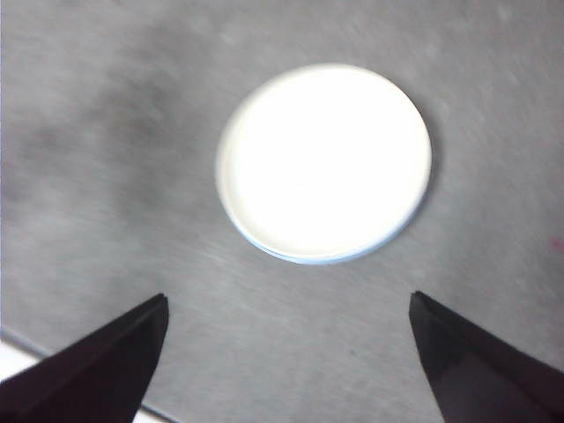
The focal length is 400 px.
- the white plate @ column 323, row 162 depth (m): 0.408
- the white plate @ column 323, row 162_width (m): 0.207
